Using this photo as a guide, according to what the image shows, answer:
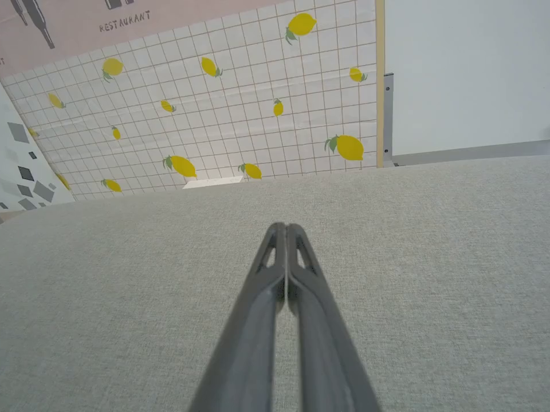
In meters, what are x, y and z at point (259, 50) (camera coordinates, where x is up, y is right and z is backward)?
(0.428, -0.040, -0.773)

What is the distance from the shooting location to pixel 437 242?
0.25m

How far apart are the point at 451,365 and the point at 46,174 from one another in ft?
4.76

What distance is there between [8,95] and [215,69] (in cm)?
78.7

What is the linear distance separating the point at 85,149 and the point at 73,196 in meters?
0.27

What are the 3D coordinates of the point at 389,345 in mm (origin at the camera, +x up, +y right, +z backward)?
(-93, 76, -186)

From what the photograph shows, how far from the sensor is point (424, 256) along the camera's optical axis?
9.57 inches

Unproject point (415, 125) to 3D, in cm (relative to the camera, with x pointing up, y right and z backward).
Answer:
(27.9, 48.7, -97.7)

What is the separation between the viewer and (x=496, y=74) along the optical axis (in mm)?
854

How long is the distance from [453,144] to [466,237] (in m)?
0.91

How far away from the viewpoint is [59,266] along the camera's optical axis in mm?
334

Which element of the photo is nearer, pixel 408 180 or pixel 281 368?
pixel 281 368

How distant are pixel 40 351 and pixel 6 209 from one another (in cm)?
154.1

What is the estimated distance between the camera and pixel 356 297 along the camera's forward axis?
8.72 inches

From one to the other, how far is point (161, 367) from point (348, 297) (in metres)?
0.15

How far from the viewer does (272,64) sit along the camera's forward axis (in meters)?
0.79

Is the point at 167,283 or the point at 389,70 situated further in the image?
the point at 389,70

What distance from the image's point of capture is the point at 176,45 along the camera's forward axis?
0.80 metres

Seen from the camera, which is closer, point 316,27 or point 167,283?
point 167,283

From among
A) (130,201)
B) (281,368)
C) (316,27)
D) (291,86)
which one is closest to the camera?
(281,368)

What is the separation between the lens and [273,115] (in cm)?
86.5

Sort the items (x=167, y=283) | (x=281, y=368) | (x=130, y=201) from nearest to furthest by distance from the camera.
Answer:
1. (x=281, y=368)
2. (x=167, y=283)
3. (x=130, y=201)

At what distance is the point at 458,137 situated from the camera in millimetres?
976
